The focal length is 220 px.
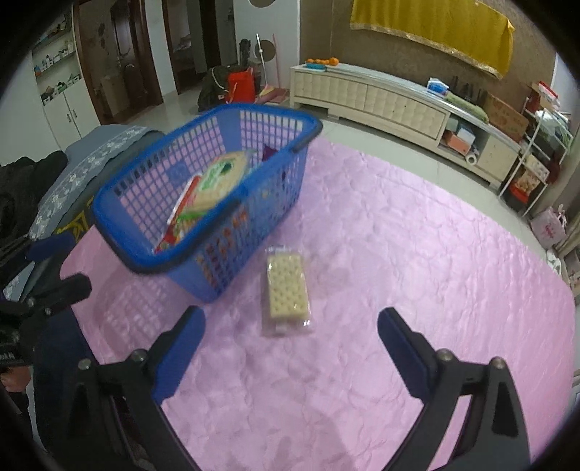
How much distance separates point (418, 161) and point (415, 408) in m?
1.381

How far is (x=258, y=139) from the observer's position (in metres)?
0.316

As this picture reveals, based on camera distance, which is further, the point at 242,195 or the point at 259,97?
the point at 259,97

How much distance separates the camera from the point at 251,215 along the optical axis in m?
0.217

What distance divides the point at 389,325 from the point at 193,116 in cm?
210.7

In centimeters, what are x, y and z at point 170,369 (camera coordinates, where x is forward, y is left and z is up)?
(6.8, 4.8, -4.9)

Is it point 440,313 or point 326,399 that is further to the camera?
point 440,313

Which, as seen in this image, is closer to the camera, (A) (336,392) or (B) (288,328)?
(A) (336,392)

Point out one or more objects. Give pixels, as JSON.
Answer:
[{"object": "basket", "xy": [202, 253]}]

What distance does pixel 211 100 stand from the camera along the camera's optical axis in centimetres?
148.7

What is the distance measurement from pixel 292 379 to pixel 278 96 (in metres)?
2.134

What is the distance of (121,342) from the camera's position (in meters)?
0.208

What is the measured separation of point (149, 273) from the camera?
130mm

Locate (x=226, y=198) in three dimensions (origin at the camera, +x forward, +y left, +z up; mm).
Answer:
(166, 50, 37)

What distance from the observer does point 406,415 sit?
6.55 inches

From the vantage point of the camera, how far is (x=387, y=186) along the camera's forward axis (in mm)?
363

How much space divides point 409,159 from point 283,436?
4.707ft

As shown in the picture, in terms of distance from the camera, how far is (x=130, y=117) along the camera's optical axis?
1.905 meters
